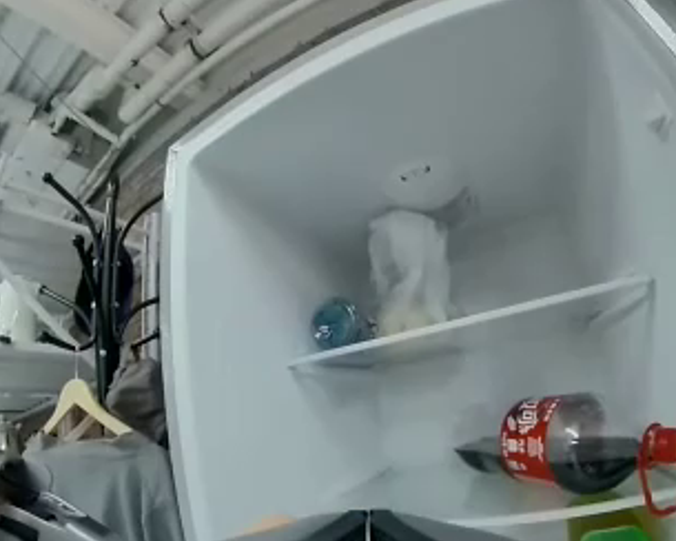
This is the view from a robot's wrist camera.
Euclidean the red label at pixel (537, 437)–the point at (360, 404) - 31.4 centimeters
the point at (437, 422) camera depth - 54.2 centimeters
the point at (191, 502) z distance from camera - 23.5 centimeters
